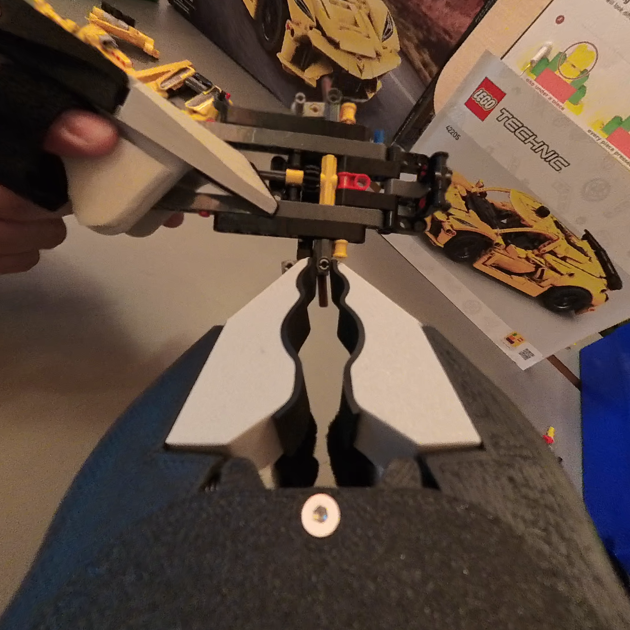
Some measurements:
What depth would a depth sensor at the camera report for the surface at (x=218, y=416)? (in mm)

71 mm

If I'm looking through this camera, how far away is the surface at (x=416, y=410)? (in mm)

71 mm

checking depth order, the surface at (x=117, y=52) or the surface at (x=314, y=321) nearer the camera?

The surface at (x=314, y=321)

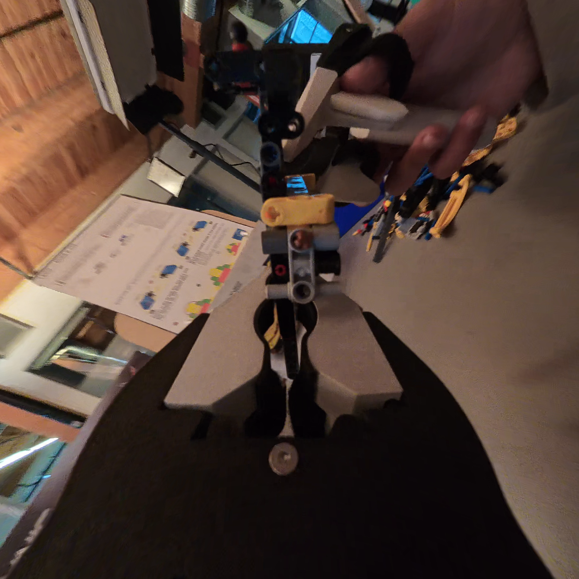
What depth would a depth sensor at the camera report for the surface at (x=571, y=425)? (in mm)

121 mm

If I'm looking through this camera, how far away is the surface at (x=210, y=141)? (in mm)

4831 mm

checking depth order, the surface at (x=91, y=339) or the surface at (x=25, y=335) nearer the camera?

The surface at (x=25, y=335)

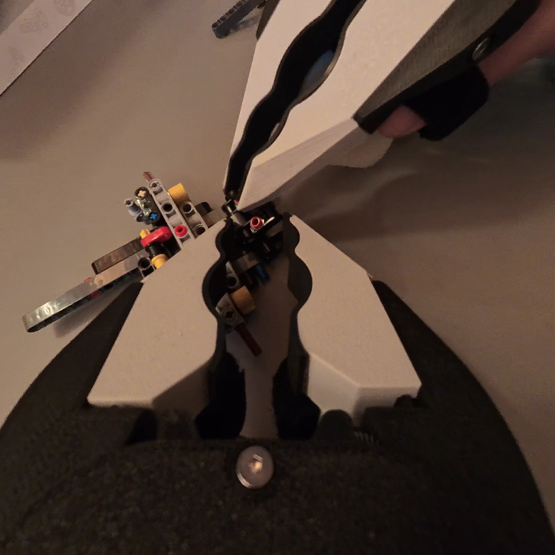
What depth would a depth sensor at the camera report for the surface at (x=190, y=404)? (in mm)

71 mm

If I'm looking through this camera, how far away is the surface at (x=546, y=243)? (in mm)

162 mm

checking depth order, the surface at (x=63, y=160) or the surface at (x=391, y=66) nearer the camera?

The surface at (x=391, y=66)

